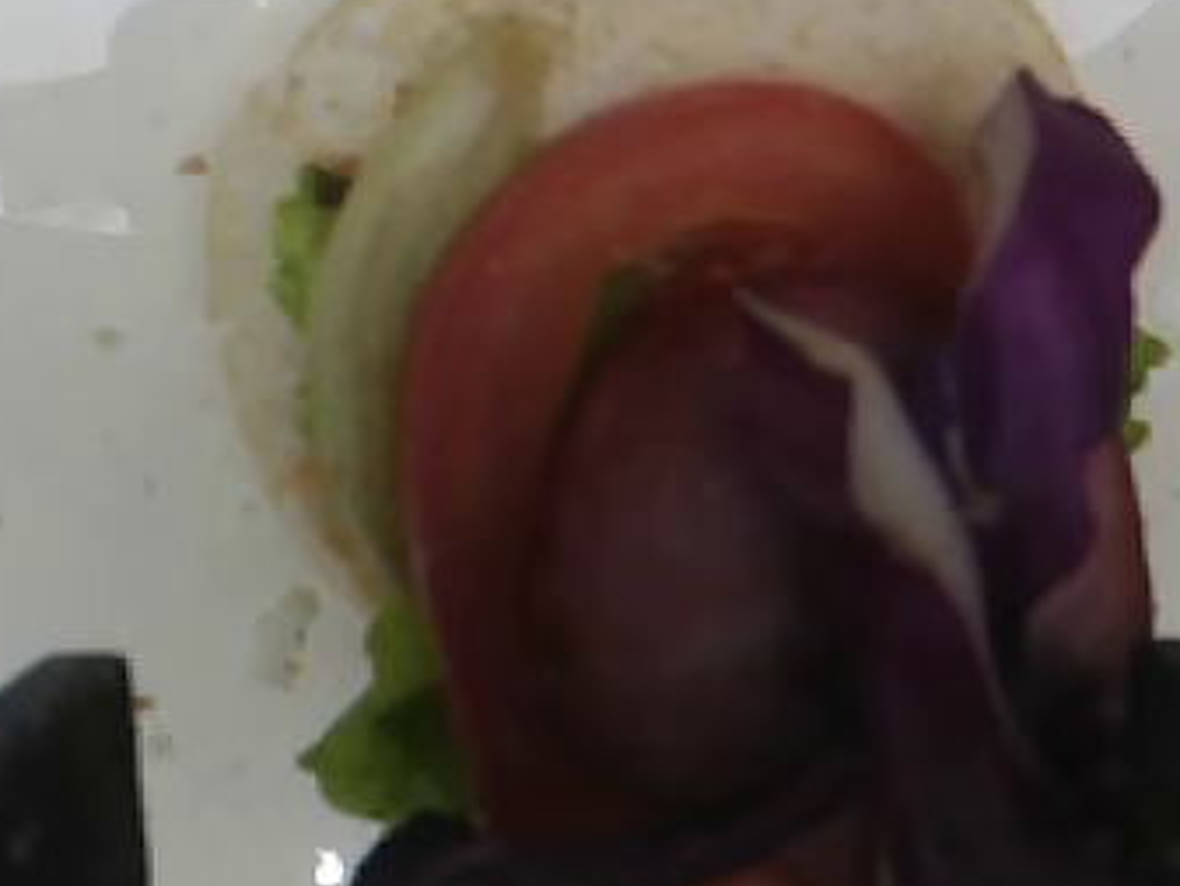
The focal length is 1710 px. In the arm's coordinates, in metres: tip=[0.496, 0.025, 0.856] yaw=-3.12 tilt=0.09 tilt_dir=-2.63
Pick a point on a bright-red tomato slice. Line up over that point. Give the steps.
Bright-red tomato slice: pixel (621, 316)
Going straight down, the gripper lands at: (615, 636)
Gap right in the picture ≈ 0.001 m
Gap up in the picture ≈ 0.023 m
Picture right, in the arm's axes = (cos(yaw), sin(yaw)) = (cos(-3.12), sin(-3.12)) = (-1.000, -0.022)
Picture up, in the arm's axes = (-sin(yaw), cos(yaw)) = (0.022, -1.000)
Move = gap right × picture right + gap up × picture up = 0.001 × (-1.000, -0.022) + 0.023 × (0.022, -1.000) = (0.000, -0.023) m
Target = tip + move = (0.496, 0.025) + (0.000, -0.023) = (0.496, 0.002) m
Distance to move = √(0.000² + (-0.023)²) = 0.023 m
Lined up to begin with (within 0.02 m)? 0.023 ≥ 0.02, so no
